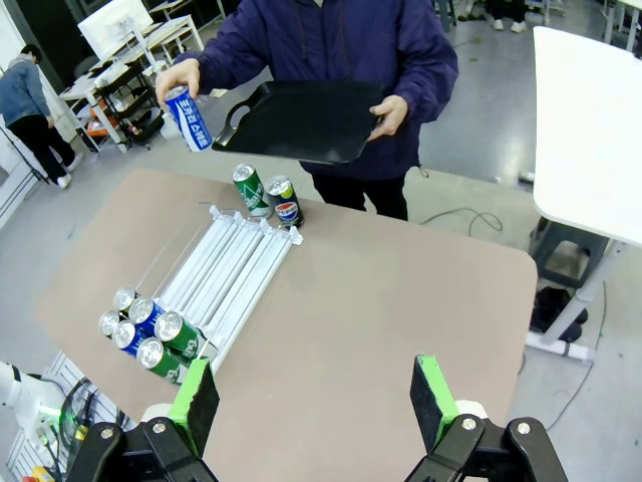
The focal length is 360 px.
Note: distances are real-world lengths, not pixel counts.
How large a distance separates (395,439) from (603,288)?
4.931 ft

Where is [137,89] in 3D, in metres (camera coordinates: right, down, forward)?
(-1.694, -1.477, 2.840)

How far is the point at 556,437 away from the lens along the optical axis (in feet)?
3.580

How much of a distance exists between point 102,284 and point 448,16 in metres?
3.793

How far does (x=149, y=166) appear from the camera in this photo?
2582mm

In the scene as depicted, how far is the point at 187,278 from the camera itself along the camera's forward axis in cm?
75.3

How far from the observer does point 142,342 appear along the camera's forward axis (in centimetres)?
52.0

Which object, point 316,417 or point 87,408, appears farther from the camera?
point 87,408

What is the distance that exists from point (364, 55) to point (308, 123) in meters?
0.190

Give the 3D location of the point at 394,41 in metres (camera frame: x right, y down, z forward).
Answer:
(0.153, -0.438, 0.670)

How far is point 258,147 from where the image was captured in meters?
0.715

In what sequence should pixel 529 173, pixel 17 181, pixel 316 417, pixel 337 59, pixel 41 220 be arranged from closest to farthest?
pixel 316 417 < pixel 337 59 < pixel 529 173 < pixel 41 220 < pixel 17 181

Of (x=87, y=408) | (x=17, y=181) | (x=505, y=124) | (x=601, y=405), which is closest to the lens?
(x=87, y=408)

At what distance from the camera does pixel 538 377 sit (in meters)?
1.254

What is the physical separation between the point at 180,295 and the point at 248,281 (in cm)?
15.9

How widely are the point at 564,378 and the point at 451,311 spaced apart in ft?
3.560

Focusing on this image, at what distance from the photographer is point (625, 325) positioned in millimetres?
1229

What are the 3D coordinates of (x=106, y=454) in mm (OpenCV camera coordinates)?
(-59, 56, 76)

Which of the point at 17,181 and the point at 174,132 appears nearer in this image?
the point at 174,132

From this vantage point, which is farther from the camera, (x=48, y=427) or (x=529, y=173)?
(x=529, y=173)

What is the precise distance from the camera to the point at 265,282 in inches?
27.85

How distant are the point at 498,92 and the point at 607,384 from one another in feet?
6.897

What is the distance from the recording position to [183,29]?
2.661m
